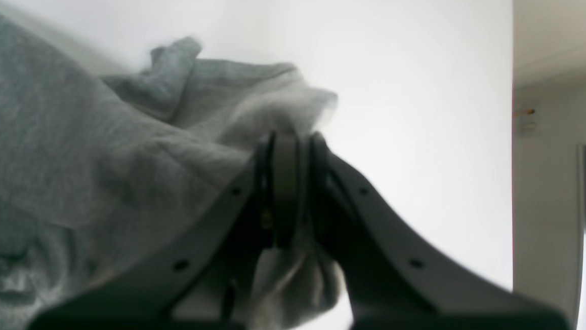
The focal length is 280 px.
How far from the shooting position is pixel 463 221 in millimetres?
355

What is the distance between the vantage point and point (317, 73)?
293 millimetres

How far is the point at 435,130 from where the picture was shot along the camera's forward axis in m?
0.351

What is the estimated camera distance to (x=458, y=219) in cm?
35.2

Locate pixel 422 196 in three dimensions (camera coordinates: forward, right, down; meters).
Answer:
(0.334, 0.158, 0.039)

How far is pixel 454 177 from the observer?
356mm

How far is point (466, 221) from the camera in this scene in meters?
0.357

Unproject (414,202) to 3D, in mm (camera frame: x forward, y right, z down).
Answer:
(328, 145, 44)

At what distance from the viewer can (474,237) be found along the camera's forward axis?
36.0 cm

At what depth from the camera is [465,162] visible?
1.202 feet

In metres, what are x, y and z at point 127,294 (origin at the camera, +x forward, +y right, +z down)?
(0.051, -0.030, 0.024)

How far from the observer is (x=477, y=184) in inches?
14.59
